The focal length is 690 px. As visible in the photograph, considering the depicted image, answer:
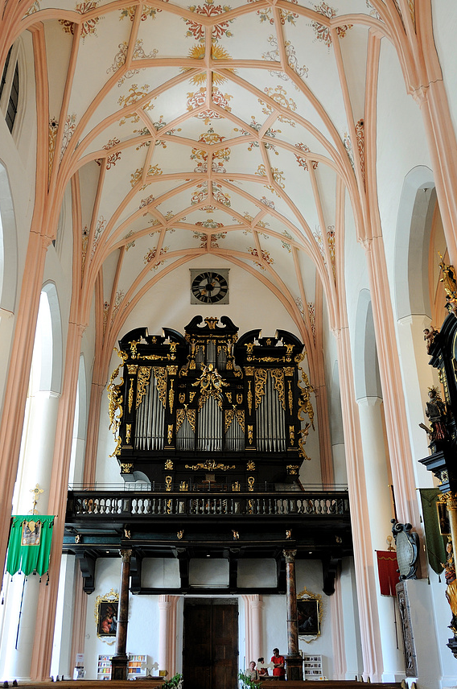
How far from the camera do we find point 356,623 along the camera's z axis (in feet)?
59.2

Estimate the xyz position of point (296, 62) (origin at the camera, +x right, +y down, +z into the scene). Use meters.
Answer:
(1.41, -5.83, 14.24)

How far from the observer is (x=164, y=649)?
18.6 metres

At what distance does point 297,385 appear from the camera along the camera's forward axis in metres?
19.7

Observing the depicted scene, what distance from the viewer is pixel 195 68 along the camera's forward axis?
15.1 metres

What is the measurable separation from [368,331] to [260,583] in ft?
27.5

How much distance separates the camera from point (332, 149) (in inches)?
576

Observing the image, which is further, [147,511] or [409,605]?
[147,511]

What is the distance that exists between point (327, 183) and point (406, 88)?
6.42 m

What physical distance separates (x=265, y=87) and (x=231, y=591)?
12.8 metres

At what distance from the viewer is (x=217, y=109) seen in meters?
16.4

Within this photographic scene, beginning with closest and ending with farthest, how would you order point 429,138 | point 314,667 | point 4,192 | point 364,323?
1. point 429,138
2. point 4,192
3. point 364,323
4. point 314,667

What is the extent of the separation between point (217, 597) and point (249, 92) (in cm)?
1364

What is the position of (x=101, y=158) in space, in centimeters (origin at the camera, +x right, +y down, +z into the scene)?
(-306, -450, 1655)

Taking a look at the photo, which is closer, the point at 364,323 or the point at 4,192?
the point at 4,192

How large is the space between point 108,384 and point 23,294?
8.79 metres

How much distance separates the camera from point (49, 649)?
13.5m

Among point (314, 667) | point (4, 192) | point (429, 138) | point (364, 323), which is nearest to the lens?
point (429, 138)

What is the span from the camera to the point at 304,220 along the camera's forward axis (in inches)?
709

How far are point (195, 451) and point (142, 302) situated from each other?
5.99m

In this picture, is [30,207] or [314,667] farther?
[314,667]

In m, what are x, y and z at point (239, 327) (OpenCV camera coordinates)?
(0.35, -0.56, 22.15)

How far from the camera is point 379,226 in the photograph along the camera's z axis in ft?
43.0
